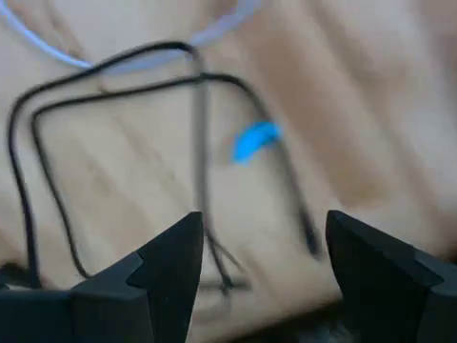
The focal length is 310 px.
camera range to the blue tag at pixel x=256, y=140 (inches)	8
